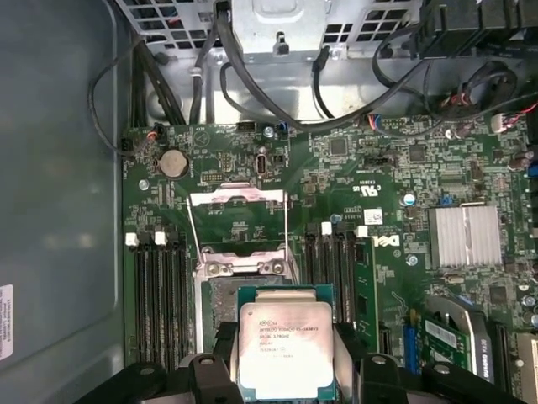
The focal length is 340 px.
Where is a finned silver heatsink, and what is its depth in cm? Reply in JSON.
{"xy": [466, 235], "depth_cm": 23.3}
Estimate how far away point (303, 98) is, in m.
0.26
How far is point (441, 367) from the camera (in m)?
0.10
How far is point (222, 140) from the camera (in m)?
0.25
